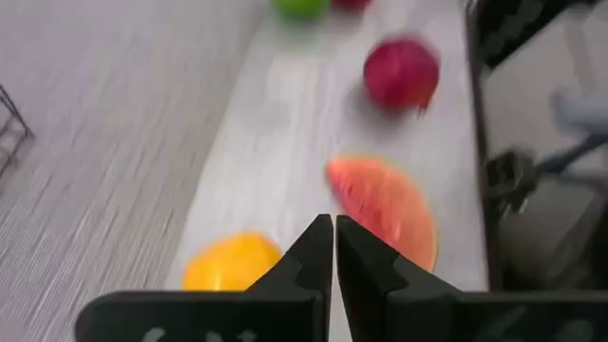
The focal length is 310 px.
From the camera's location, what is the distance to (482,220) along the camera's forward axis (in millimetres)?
328

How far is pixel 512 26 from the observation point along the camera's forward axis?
60.9cm

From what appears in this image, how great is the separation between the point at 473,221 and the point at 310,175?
183mm

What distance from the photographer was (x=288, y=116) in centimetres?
31.6

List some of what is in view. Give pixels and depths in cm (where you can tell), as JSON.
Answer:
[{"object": "watermelon slice", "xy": [384, 208], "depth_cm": 27.4}, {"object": "lemon", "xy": [231, 262]}, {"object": "dark red fruit", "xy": [402, 72], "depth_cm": 31.5}]

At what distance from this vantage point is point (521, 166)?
13.08 inches

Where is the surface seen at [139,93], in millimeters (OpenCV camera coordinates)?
(-156, -75, 284)

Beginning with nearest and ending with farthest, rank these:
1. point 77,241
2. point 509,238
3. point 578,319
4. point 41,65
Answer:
1. point 578,319
2. point 77,241
3. point 41,65
4. point 509,238

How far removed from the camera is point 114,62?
289 millimetres

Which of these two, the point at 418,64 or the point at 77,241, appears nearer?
the point at 77,241

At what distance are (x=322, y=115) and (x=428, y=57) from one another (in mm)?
130

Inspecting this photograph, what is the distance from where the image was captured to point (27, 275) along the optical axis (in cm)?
21.5

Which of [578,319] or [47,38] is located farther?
[47,38]

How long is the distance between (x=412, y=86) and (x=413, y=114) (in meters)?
0.044

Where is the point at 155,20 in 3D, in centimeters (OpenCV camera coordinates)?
(-15.8, -16.0, 31.7)

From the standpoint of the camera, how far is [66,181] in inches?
9.53

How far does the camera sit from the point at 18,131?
0.807 ft

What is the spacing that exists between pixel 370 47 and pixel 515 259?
0.951 ft
